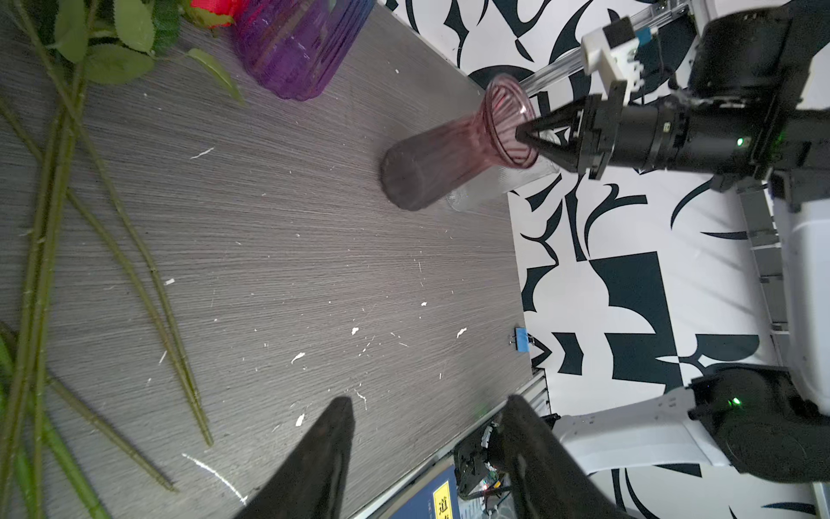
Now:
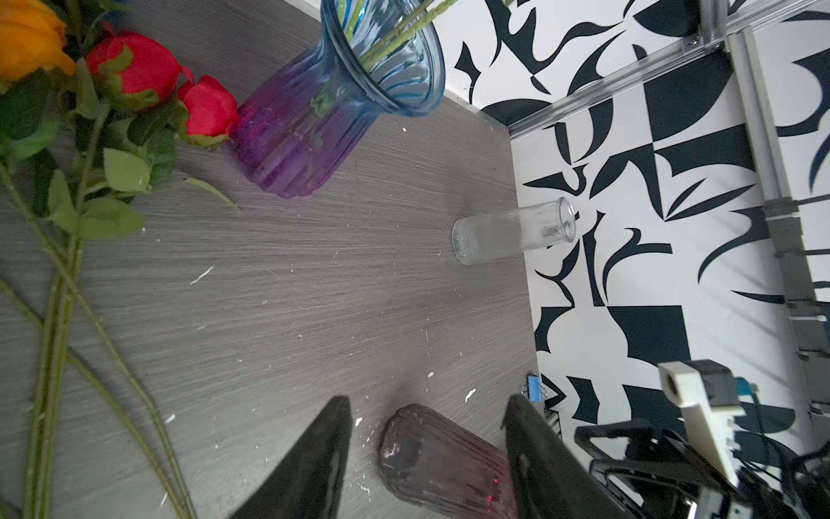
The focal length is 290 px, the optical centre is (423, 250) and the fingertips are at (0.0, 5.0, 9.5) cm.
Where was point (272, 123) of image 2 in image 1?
[275, 5]
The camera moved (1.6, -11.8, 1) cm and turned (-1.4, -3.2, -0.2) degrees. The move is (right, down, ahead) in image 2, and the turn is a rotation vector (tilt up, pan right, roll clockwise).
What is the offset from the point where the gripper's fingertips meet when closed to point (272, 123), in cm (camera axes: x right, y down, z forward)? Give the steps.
In image 1: (275, 5)
Lens distortion: small
With the camera's turn undone = (275, 5) rotated by (1.4, 3.2, 0.2) degrees = (293, -1)
Parallax in y = -1 - 123 = -124 px
Pixels from centre = -1 - 250 = -251 px
Depth = (focal length * move down - pixels from centre * move ahead) / parallax = (290 * (-11.8) - (-251) * 1) / (-124) = (-3422 - (-251)) / (-124) = -3171 / (-124) = 25.6 cm
Right of the camera ≈ -13.4 cm
Down from the camera ≈ -10.5 cm
Offset = (right, down, depth) - fingertips = (-13.4, -10.5, 25.6) - (0.0, 5.0, 9.5) = (-13.4, -15.5, 16.1) cm
Between the fingers? no
